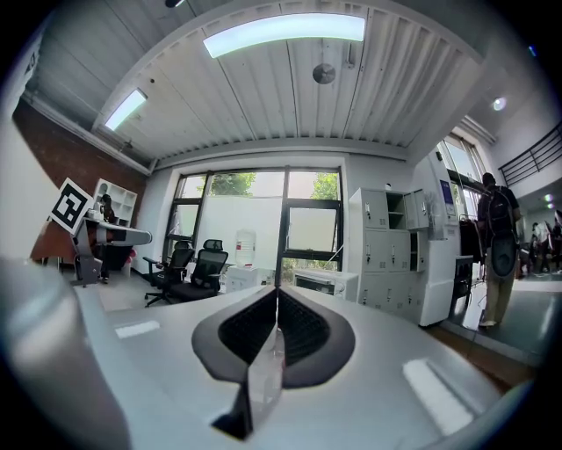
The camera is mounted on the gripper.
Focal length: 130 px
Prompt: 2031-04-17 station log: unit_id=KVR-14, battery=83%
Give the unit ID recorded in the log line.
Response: KVR-14

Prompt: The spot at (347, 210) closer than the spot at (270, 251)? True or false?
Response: true

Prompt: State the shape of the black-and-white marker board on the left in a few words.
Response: A tilted square

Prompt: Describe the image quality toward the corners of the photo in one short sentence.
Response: The corners fade to black with strong fisheye distortion.

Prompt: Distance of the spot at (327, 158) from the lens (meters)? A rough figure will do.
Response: 1.9 metres, roughly.

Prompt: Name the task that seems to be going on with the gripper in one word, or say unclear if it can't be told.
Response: Unclear

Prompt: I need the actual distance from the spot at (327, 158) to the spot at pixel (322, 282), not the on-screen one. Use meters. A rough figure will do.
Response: Somewhere around 1.9 metres.

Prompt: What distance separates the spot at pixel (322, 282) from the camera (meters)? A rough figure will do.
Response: The depth is 0.8 metres.

